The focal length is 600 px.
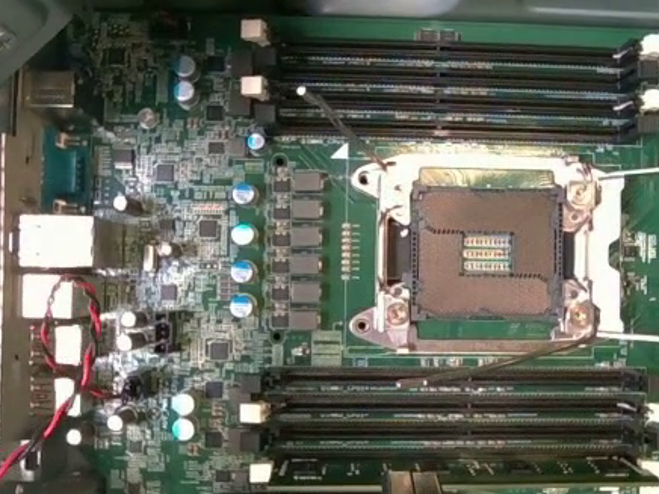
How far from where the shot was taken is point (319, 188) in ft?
0.741

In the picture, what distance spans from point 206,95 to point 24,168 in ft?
0.227

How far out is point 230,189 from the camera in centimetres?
23.1

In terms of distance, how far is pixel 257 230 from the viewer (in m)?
0.230

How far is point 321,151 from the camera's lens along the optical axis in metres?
0.231

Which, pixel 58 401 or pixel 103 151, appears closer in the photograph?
pixel 58 401

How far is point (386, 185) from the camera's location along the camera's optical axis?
22.9 cm

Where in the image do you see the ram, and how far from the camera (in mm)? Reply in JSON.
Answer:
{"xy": [519, 467], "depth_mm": 206}

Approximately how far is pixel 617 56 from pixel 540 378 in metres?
0.129

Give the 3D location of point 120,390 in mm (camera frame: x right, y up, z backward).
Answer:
(-79, -54, -227)

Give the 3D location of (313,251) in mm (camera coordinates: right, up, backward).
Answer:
(-6, -2, -229)

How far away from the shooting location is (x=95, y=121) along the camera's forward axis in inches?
8.97

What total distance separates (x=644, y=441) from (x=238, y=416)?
15.0 centimetres

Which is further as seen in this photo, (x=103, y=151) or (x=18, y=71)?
(x=103, y=151)

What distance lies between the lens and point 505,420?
22.3 centimetres

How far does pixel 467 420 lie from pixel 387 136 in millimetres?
114

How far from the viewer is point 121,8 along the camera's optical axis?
0.768ft
